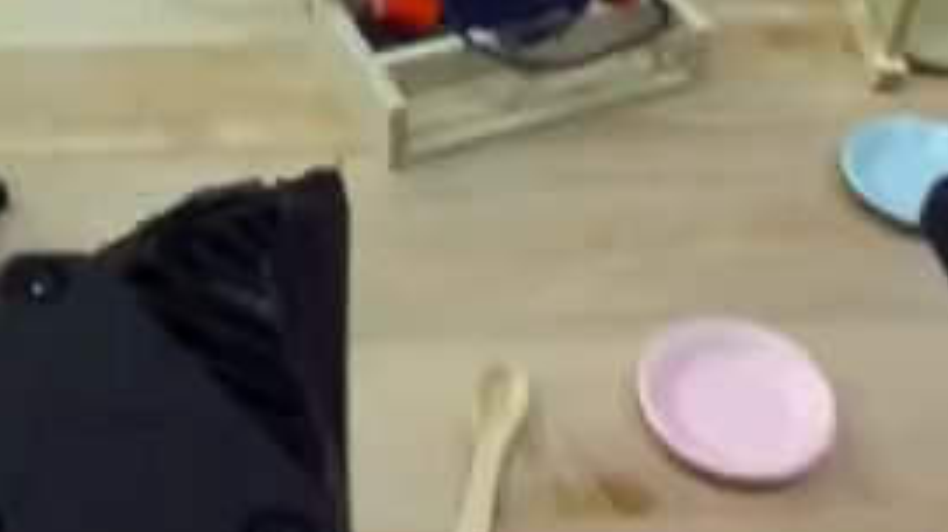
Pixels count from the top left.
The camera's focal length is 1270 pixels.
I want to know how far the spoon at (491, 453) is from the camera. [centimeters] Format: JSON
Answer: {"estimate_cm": 51.3}
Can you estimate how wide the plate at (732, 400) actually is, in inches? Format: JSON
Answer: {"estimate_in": 3.1}
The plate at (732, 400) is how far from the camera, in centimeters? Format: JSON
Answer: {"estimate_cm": 52.7}
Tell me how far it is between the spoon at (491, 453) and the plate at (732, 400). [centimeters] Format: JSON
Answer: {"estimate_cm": 10.4}
